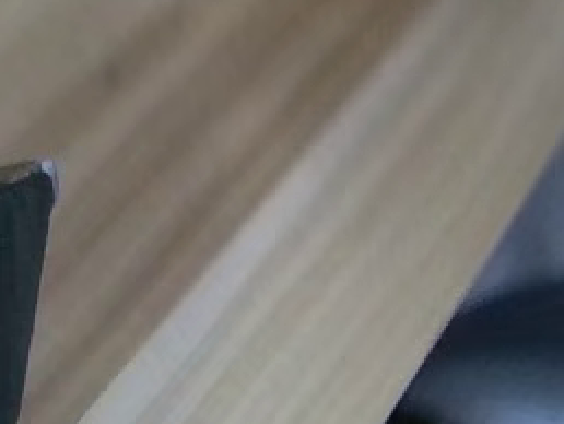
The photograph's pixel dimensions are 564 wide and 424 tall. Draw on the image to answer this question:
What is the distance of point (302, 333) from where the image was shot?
0.699ft

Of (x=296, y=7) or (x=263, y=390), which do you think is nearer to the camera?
(x=263, y=390)

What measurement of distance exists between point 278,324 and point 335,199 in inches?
1.47

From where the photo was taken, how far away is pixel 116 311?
0.20 metres

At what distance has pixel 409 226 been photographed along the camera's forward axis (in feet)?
0.76

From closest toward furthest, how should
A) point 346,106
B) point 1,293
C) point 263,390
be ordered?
point 1,293 → point 263,390 → point 346,106

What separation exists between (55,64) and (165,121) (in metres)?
0.03

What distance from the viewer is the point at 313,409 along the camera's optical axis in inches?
8.19

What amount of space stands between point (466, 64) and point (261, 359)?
0.11 m

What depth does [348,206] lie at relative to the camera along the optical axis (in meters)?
0.23

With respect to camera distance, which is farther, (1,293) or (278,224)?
(278,224)

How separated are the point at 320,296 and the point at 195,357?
0.114 ft

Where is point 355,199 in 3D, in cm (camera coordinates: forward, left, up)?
(23.0, -1.9, 0.3)

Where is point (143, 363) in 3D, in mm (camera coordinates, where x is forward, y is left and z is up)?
(201, 32, -34)

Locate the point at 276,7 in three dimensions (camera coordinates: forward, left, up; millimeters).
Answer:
(243, 2, 59)

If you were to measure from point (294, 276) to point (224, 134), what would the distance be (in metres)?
0.04

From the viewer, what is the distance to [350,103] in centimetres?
23.9

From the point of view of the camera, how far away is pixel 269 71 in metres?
0.24

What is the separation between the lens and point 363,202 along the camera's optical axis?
0.756 ft

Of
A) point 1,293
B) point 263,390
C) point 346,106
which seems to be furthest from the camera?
point 346,106

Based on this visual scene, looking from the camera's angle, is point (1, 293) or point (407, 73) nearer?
point (1, 293)

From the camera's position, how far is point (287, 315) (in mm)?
213

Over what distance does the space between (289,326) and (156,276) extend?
3.4 centimetres
